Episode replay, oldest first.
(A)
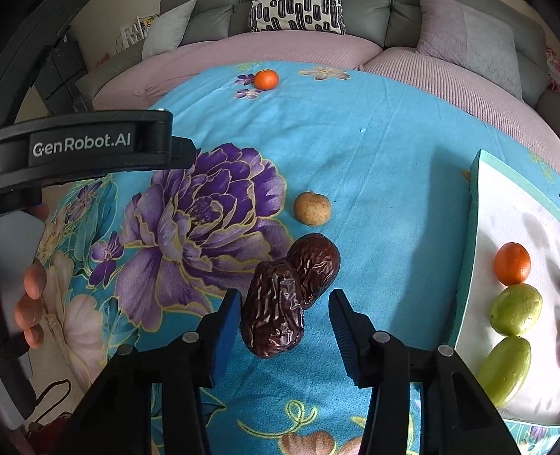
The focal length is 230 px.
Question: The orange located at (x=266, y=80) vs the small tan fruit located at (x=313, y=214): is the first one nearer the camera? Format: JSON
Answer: {"result": false}

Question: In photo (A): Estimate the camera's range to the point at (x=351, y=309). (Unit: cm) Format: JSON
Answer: {"result_cm": 9.2}

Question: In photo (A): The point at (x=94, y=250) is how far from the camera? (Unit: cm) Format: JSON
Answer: {"result_cm": 18.0}

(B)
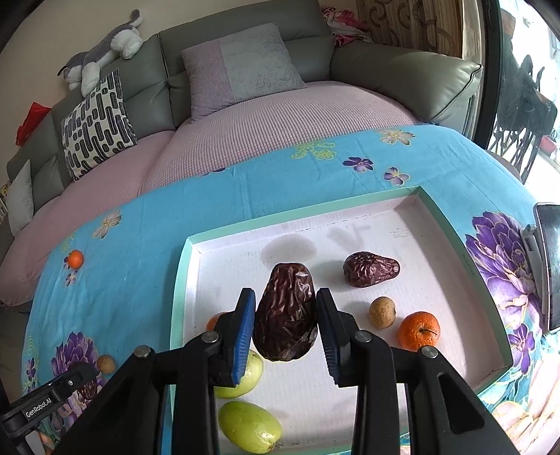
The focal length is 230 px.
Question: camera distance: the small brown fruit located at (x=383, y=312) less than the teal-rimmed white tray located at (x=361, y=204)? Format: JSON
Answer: {"result": true}

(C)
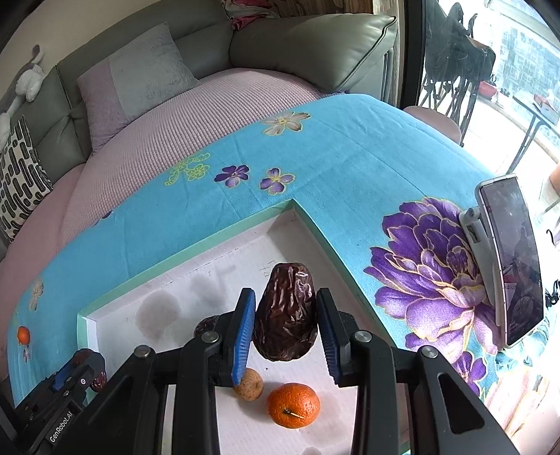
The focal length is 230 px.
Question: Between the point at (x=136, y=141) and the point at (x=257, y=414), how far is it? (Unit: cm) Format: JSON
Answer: {"result_cm": 58.3}

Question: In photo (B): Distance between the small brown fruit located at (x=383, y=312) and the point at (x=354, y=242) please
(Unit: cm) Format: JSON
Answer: {"result_cm": 9.6}

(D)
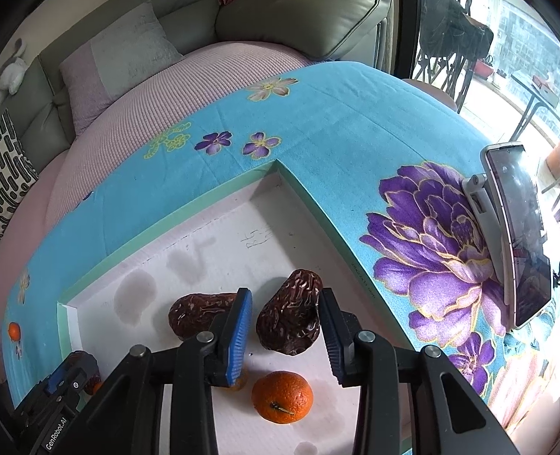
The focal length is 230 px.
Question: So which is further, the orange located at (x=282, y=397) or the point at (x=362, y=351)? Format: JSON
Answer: {"result": "orange located at (x=282, y=397)"}

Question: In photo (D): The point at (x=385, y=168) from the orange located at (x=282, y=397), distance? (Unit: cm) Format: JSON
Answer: {"result_cm": 20.3}

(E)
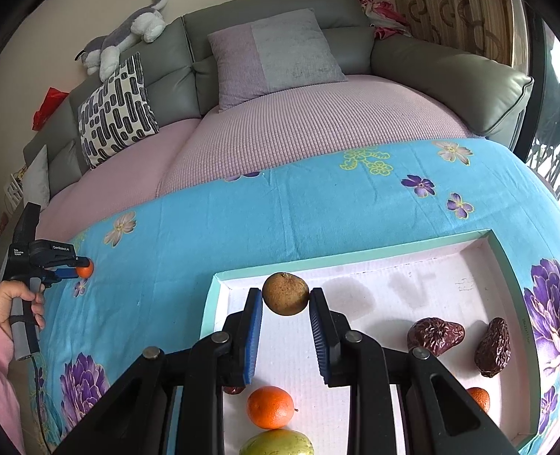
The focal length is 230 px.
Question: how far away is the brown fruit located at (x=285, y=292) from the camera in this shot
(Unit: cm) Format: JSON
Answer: {"result_cm": 11.8}

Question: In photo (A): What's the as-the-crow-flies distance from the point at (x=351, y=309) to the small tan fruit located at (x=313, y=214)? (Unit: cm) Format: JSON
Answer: {"result_cm": 7.9}

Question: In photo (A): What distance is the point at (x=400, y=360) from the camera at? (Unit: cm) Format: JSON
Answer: {"result_cm": 5.9}

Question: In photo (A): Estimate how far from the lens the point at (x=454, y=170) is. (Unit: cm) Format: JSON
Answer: {"result_cm": 18.5}

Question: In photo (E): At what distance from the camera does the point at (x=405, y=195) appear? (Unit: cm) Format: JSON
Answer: {"result_cm": 25.6}

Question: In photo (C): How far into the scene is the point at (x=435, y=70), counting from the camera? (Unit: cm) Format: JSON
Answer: {"result_cm": 73.1}

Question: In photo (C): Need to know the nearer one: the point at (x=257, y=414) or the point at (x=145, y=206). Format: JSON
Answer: {"result": "point at (x=257, y=414)"}

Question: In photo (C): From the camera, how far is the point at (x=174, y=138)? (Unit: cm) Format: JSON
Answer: {"result_cm": 40.2}

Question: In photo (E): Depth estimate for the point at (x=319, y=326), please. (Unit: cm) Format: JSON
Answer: {"result_cm": 8.9}

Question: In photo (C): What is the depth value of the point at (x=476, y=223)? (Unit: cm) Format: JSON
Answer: {"result_cm": 17.8}

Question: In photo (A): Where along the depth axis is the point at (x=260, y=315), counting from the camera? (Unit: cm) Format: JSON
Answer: {"result_cm": 10.7}

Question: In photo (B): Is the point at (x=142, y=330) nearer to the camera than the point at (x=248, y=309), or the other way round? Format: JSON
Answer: {"result": "point at (x=248, y=309)"}

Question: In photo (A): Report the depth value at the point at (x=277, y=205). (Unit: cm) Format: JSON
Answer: {"result_cm": 18.2}

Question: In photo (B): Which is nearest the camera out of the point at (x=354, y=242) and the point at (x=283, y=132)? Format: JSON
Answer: {"result": "point at (x=354, y=242)"}

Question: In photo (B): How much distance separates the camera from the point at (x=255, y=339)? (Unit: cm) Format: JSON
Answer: {"result_cm": 11.4}

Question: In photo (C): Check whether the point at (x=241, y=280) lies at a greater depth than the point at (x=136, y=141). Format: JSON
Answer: {"result": false}

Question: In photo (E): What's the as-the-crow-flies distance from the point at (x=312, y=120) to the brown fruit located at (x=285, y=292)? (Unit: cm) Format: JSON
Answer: {"result_cm": 41.5}

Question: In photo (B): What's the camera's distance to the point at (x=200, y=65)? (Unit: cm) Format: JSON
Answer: {"result_cm": 64.3}

